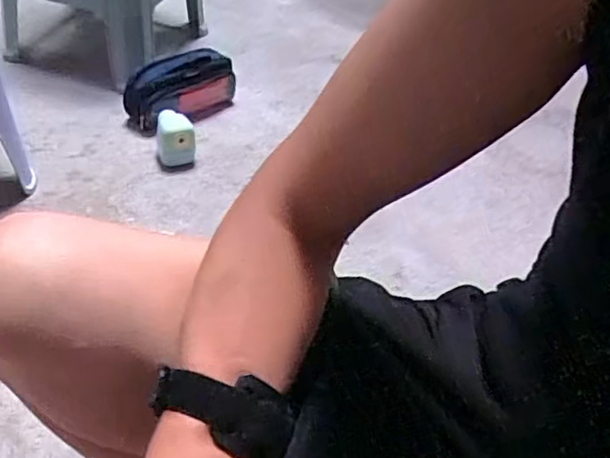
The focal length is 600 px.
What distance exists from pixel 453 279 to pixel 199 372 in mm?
724

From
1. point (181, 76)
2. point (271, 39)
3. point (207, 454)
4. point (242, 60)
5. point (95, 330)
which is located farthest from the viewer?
point (271, 39)

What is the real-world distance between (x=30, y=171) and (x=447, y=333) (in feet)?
2.633

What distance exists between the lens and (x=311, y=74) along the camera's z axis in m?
1.371

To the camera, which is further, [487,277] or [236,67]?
[236,67]

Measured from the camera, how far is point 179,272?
0.319m

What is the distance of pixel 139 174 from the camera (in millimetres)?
1012

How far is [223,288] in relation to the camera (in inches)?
11.63

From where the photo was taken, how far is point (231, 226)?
313 millimetres

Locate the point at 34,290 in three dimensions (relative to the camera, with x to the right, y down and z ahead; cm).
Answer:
(-13.7, 3.1, 28.3)

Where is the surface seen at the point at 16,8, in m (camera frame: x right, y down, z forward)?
(-0.606, -0.466, 1.205)

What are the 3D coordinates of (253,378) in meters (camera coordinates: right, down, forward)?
(-0.025, 0.070, 0.278)

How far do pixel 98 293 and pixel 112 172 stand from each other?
75.2cm

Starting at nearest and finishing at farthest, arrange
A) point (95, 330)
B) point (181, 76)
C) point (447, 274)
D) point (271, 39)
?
point (95, 330) < point (447, 274) < point (181, 76) < point (271, 39)

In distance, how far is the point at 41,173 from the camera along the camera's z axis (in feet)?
3.216

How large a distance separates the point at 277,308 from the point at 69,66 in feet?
4.483

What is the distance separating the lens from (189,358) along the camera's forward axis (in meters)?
0.281

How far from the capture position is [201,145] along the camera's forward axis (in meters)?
1.083

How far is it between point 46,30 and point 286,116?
1.912 feet

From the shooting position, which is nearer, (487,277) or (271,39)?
(487,277)

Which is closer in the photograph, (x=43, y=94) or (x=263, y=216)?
(x=263, y=216)

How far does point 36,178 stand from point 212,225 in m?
0.314

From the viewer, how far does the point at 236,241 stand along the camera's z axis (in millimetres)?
308
